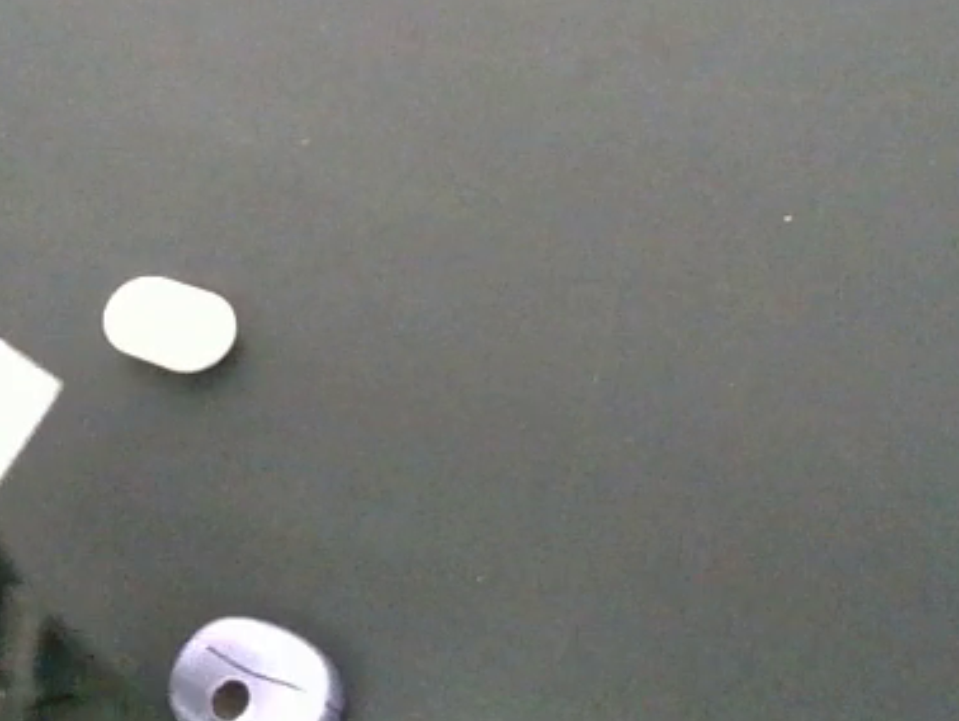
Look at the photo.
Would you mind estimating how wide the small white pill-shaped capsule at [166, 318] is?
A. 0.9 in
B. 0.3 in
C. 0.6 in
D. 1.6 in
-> D
